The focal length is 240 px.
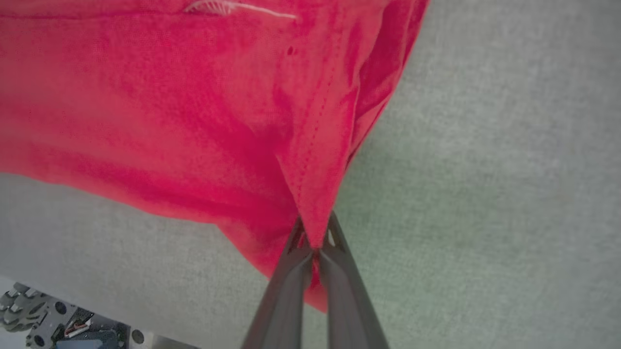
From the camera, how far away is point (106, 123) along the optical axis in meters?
0.118

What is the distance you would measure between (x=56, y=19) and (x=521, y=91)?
0.750 feet

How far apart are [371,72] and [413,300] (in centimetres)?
11.8

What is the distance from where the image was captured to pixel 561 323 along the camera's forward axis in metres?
0.121

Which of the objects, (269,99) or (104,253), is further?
(104,253)

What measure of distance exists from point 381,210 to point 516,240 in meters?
0.069

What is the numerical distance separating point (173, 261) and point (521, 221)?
0.189 metres

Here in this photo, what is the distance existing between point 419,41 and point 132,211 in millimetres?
175

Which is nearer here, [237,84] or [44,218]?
[237,84]

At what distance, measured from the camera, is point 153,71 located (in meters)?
0.111

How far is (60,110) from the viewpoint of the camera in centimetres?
12.0

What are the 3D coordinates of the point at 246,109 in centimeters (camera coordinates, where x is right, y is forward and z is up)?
(-2.9, 11.0, 3.1)

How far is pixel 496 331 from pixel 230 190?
161mm

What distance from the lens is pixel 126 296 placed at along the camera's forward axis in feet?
0.508

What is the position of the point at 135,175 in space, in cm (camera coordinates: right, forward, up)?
(-9.2, 12.4, 0.0)

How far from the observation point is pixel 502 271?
120 millimetres

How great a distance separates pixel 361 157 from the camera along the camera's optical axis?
0.379ft

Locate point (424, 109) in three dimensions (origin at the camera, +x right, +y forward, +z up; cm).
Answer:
(5.3, 11.0, 3.1)

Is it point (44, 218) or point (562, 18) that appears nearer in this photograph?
point (562, 18)

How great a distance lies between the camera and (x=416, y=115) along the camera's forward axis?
111 mm

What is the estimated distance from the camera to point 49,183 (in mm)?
141
